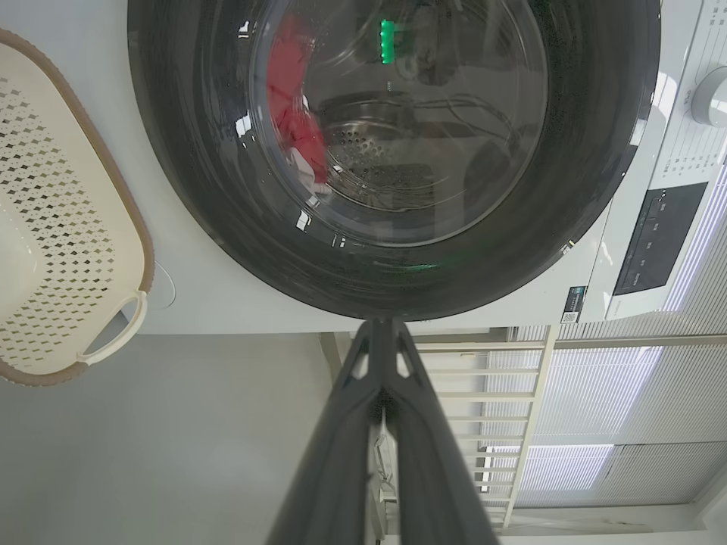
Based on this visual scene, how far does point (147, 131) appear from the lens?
0.358 m

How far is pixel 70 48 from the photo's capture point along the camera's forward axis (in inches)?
13.50

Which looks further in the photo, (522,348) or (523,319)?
(522,348)

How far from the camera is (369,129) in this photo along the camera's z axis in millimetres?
410

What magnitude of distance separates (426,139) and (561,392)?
162.3cm

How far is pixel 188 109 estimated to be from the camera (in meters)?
0.340

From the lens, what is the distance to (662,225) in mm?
393

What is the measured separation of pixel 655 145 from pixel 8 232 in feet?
2.279

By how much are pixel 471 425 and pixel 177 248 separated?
60.83 inches

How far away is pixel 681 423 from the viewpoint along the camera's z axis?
164.8 centimetres

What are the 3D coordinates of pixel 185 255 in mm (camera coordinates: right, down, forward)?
(-220, -22, 472)

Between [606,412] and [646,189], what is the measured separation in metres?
1.728

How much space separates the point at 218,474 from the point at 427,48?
0.871 metres

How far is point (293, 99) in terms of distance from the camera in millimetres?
393

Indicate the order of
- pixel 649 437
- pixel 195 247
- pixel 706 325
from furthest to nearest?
pixel 649 437
pixel 706 325
pixel 195 247

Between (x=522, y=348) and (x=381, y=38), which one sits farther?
(x=522, y=348)

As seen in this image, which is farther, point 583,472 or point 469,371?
point 583,472

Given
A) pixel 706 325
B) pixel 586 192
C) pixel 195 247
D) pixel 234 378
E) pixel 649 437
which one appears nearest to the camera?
pixel 586 192

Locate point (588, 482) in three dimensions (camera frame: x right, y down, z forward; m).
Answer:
(1.315, 1.235, 2.043)

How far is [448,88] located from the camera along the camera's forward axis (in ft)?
1.198

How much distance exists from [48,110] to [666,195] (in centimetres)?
63.9

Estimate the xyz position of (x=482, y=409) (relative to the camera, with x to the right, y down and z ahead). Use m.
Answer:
(0.519, 0.594, 1.575)

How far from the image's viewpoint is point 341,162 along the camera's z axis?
43.8 cm
